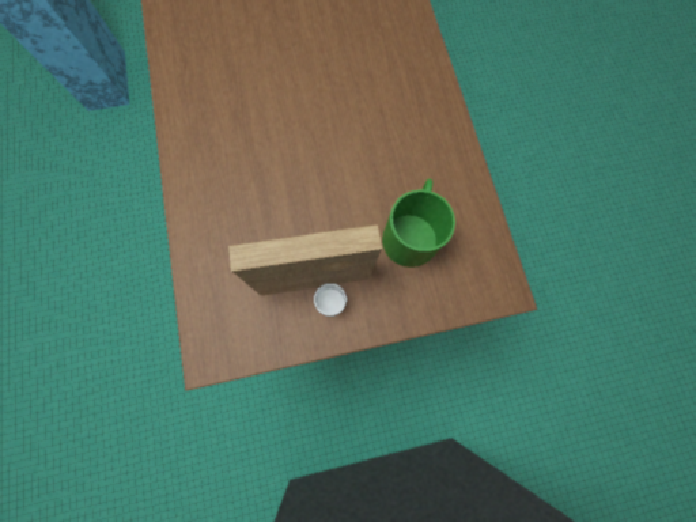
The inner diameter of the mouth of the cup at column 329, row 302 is 4.3 cm.
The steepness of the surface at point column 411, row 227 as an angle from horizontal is 0 deg.
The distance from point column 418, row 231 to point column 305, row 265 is 23.6 cm.
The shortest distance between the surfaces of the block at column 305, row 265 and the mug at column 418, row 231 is 3.4 cm.
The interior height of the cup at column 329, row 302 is 3.1 cm.
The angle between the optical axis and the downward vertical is 15 deg.
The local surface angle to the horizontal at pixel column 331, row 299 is 0 deg.
